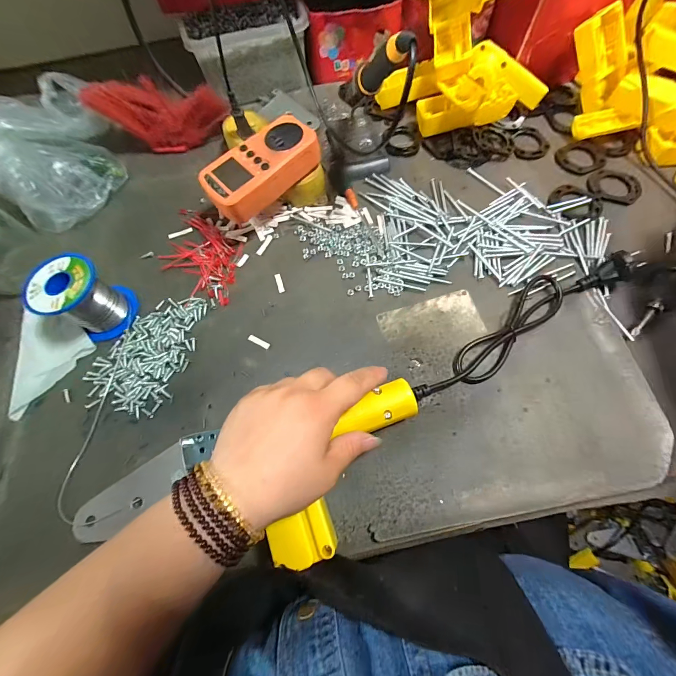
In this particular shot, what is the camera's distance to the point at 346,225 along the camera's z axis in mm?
373

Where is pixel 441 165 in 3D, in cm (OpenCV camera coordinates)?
(13.5, -22.5, 41.2)

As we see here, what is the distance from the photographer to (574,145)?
16.33 inches

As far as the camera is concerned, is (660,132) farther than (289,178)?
Yes

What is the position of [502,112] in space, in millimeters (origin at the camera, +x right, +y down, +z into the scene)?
(209, -287, 401)

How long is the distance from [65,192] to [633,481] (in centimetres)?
67.3

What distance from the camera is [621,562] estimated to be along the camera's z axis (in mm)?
777

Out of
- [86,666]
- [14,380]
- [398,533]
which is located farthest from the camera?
[14,380]

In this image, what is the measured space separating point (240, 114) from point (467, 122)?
289 millimetres

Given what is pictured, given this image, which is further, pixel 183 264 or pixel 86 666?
pixel 183 264

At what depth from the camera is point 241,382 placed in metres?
0.309

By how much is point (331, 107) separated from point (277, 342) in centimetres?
37.7

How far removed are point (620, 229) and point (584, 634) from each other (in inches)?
15.56

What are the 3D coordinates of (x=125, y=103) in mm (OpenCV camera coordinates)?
(-272, -301, 406)

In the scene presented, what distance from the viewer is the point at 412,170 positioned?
16.15 inches

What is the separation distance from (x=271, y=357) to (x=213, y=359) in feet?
0.188

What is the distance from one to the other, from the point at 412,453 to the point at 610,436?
0.572ft

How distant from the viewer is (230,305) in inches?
13.57

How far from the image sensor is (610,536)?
29.80 inches

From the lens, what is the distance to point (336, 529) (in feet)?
0.857

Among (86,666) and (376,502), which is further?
(376,502)

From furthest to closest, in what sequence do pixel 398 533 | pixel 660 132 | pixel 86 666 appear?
pixel 660 132 → pixel 398 533 → pixel 86 666

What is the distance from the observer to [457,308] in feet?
1.074
